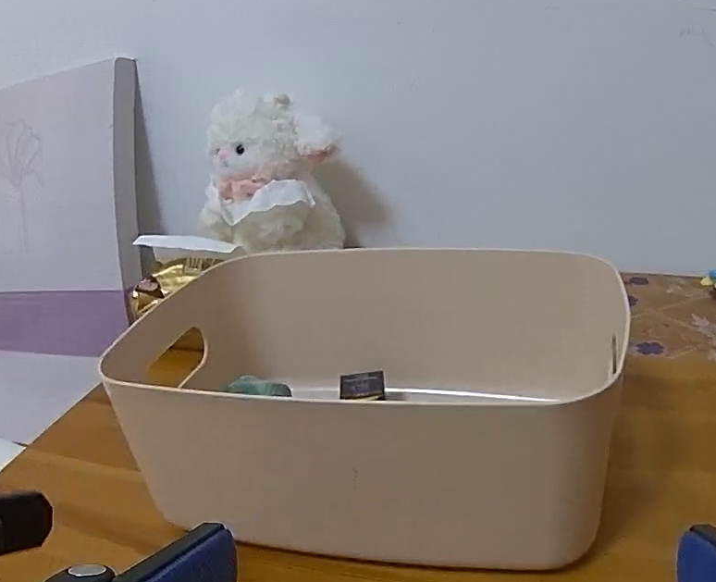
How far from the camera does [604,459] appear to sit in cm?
31.4

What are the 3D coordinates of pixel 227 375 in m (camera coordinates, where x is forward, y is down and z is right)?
(0.523, 0.063, -0.101)

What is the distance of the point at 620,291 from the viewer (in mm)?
389

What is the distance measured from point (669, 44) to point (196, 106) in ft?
1.818

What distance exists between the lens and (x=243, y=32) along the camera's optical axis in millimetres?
777

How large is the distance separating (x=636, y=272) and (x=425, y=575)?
1.585ft

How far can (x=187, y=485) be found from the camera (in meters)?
0.379

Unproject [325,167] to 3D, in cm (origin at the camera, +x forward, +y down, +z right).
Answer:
(80.7, -14.4, -4.0)

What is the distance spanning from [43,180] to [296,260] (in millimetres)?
545

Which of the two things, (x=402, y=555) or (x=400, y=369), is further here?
(x=400, y=369)

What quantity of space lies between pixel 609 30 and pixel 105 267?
0.655 meters

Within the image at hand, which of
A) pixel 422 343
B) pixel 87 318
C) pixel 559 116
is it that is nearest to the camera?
pixel 422 343

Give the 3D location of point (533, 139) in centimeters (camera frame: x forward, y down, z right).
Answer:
(70.7, -16.4, 18.1)

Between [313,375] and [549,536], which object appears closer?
[549,536]

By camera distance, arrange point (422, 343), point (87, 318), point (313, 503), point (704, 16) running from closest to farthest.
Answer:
1. point (313, 503)
2. point (422, 343)
3. point (704, 16)
4. point (87, 318)

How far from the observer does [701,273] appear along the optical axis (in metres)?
0.688

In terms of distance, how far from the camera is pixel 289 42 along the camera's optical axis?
76.3cm

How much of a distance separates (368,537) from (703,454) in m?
0.235

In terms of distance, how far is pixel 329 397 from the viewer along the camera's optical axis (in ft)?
1.764

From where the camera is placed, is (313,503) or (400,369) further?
(400,369)

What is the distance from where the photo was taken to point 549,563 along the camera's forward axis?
0.332 m

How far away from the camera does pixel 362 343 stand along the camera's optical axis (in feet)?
1.728

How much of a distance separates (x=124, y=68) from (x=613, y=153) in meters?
0.603
